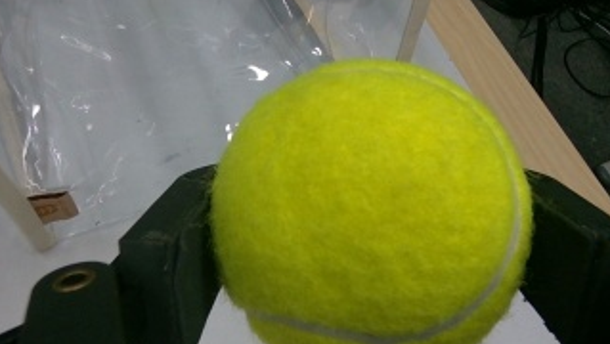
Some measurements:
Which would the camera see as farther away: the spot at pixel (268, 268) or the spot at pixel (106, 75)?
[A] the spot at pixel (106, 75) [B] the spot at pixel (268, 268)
A
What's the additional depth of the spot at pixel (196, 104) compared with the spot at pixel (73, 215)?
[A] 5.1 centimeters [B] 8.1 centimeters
B
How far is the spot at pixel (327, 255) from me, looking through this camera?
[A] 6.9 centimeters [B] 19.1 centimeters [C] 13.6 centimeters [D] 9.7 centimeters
A
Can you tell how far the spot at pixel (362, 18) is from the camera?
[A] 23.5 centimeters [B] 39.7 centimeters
B
